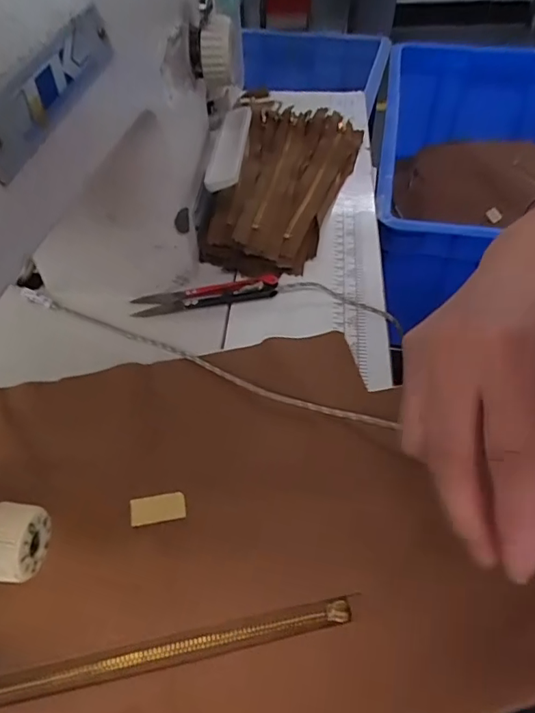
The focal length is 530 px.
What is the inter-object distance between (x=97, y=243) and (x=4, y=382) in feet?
0.36

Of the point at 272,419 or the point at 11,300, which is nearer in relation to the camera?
the point at 272,419

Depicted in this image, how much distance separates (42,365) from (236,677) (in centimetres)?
22.7

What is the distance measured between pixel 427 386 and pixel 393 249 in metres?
0.37

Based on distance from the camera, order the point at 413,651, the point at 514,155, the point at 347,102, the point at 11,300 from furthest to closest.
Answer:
the point at 514,155 → the point at 347,102 → the point at 11,300 → the point at 413,651

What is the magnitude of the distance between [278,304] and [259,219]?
7.4cm

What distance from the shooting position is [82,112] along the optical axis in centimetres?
20.7

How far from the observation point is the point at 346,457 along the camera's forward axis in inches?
11.55

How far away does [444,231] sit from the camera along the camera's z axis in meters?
0.54

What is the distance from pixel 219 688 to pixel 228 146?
341 millimetres

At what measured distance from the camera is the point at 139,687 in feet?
0.73

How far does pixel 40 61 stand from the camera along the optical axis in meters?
0.18

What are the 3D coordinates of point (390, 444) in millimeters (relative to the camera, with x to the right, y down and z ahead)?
(69, 49, 294)

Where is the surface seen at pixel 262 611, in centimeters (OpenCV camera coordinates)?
(-0.2, 11.7, 24.2)

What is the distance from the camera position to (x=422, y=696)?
19.6cm

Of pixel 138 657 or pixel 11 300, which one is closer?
pixel 138 657

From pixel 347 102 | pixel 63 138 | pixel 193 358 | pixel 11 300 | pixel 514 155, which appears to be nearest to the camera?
pixel 63 138

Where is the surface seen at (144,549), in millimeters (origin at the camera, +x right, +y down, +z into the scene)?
(-61, 95, 259)

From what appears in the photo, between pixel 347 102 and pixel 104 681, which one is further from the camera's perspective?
pixel 347 102

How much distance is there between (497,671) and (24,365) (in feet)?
1.02

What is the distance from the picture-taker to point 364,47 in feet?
3.00

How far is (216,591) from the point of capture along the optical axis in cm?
24.7

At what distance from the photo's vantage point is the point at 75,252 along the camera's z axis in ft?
1.17
